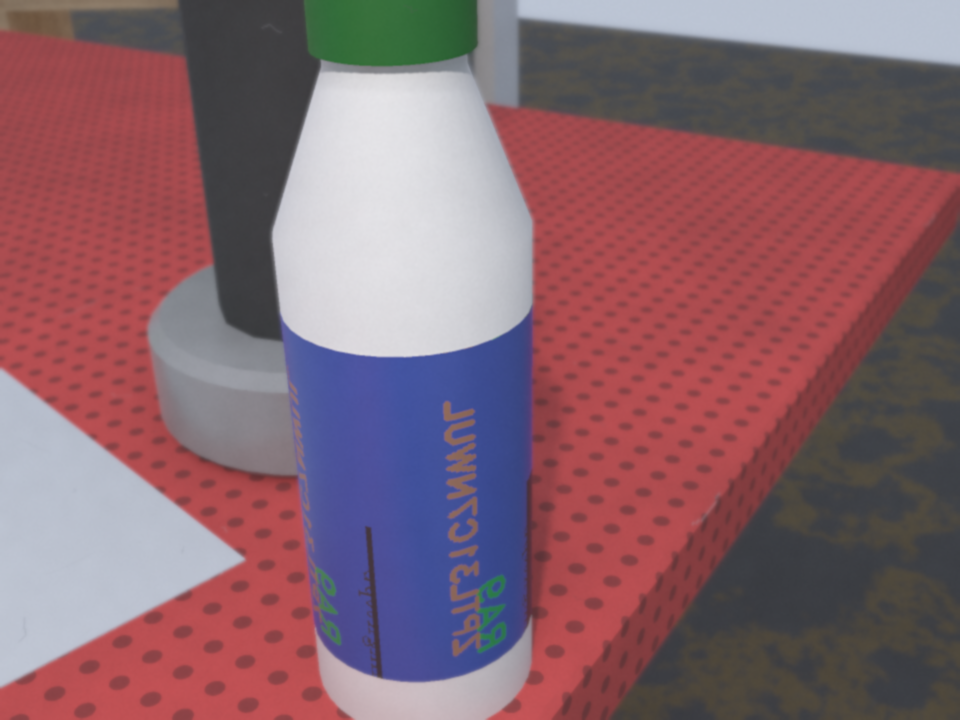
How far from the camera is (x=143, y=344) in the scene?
41.4 cm

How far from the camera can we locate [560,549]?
0.304 meters

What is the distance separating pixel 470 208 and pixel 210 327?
0.545 ft

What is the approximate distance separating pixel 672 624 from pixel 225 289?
16.0cm

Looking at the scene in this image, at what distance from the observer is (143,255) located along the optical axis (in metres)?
0.488

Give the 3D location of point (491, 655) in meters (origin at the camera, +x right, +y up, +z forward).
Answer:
(0.002, -0.062, 0.244)

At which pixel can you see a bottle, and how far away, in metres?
(409, 366), 0.205 metres

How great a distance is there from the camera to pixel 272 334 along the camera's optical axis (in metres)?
0.336

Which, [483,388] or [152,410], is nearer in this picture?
[483,388]

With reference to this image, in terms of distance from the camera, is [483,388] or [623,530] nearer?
[483,388]

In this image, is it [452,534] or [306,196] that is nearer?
[306,196]

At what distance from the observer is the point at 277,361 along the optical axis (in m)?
0.325

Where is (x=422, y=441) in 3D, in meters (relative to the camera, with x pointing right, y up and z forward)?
(-0.011, -0.015, 0.213)

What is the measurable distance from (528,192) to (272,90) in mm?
260

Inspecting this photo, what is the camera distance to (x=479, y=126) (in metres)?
0.203

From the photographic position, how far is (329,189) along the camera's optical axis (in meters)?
0.199

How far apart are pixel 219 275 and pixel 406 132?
6.29 inches

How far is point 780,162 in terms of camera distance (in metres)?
0.581
